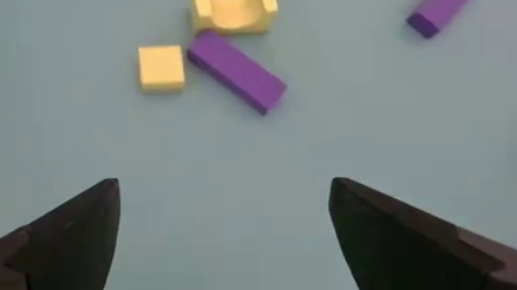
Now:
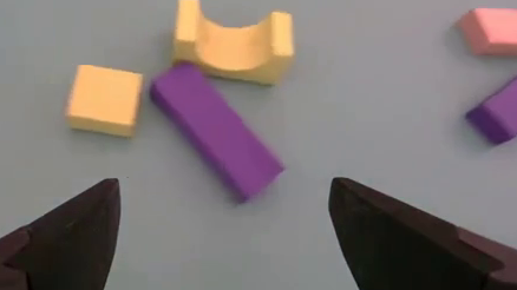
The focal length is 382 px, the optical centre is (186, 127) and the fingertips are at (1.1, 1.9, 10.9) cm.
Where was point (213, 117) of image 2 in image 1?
[234, 63]
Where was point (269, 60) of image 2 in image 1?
[263, 15]
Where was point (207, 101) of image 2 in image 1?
[226, 54]
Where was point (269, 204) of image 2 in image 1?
[281, 113]
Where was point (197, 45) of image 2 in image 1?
[213, 17]
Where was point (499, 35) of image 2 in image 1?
out of view
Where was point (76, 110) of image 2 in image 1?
[145, 79]
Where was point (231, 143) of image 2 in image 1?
[249, 77]
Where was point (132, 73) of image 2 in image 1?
[174, 46]
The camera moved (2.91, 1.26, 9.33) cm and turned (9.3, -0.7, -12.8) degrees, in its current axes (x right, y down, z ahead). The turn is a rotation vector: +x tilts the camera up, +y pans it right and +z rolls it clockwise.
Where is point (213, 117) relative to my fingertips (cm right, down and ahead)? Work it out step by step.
In image 1: (234, 63)
Lens distortion: small
Without the rotation = (234, 63) rotated by (-9.3, 0.7, 12.8) degrees = (244, 138)
Disparity in x = 244 - 213 = 31 px
Pixels from centre = 244 - 186 = 58 px
Depth = (focal length · move right - pixels from centre · move ahead) / disparity = (382 · 2.91 - 58 · 9.33) / 31 = (1111.62 - 541.14) / 31 = 570.48 / 31 = 18.4 cm
Right of the camera = (x - centre x) · depth / focal length = (213 - 186) · 18.4 / 382 = 1.3 cm
Down from the camera = (y - centre y) · depth / focal length = (117 - 127) · 18.4 / 382 = -0.5 cm
From the fingertips = (right, down, depth) - fingertips = (1.3, -0.5, 18.4) - (1.1, 1.9, 10.9) = (0.2, -2.4, 7.5) cm
Is that point where the fingertips would close? no
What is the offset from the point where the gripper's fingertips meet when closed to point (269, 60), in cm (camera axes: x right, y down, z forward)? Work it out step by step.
In image 1: (263, 15)
Lens distortion: small
Without the rotation = (263, 15) rotated by (-9.3, 0.7, 12.8) degrees = (281, 99)
Disparity in y = 99 - 60 = 39 px
Pixels from centre = 99 - 127 = -28 px
Depth = (focal length · move down - pixels from centre · move ahead) / disparity = (382 · 1.26 - (-28) · 9.33) / 39 = (481.32 - (-261.24)) / 39 = 742.56 / 39 = 19.0 cm
Right of the camera = (x - centre x) · depth / focal length = (269 - 186) · 19.0 / 382 = 4.1 cm
Down from the camera = (y - centre y) · depth / focal length = (60 - 127) · 19.0 / 382 = -3.3 cm
From the fingertips = (right, down, depth) - fingertips = (4.1, -3.3, 19.0) - (1.1, 1.9, 10.9) = (3.0, -5.2, 8.1) cm
Is that point where the fingertips would close? no
